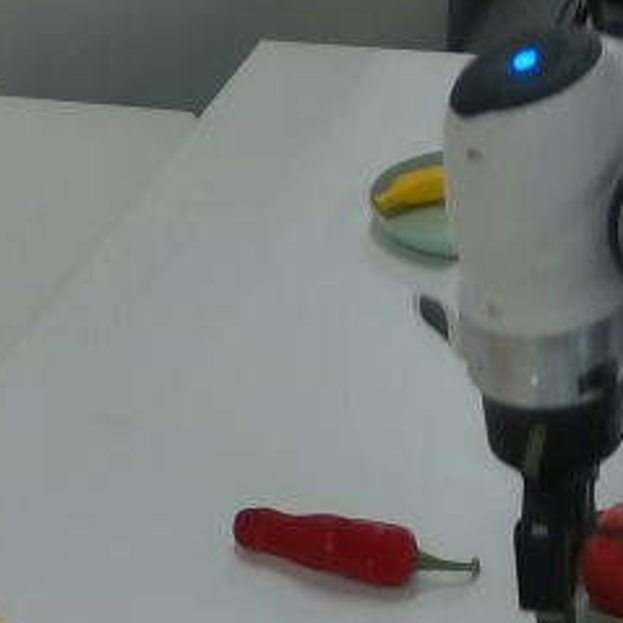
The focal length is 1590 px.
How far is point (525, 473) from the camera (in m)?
0.860
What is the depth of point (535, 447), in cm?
84.4
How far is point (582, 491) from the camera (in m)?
0.880
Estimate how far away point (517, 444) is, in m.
0.850
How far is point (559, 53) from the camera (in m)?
0.725
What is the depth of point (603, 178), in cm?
73.9
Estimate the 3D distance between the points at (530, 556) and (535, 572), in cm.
1.1
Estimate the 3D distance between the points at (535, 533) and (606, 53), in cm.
25.6
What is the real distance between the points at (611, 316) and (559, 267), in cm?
4.8
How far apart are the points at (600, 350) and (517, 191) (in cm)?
10.8
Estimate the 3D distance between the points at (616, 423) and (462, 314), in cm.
10.7
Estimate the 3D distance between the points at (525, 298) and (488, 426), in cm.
10.8
